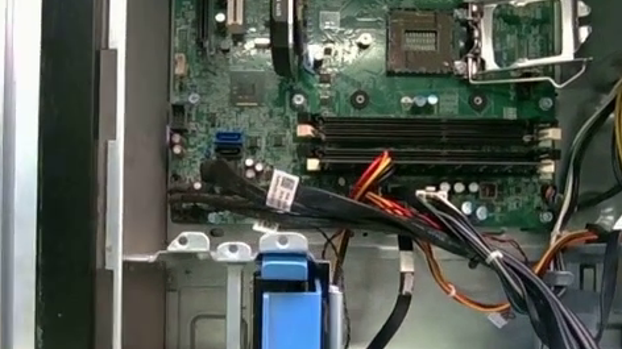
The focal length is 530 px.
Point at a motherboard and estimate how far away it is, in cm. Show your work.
Position in the image: (326, 38)
Edge pixels: (172, 71), (539, 76)
Size in the image = √((539 - 172)² + (76 - 71)²) = 367 px
True size ≈ 22.8 cm
Depth = focal length × true size / size in the image = 530 × 22.8 / 367 = 32.9 cm
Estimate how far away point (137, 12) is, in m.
0.27
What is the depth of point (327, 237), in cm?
28.7
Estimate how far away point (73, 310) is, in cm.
17.2
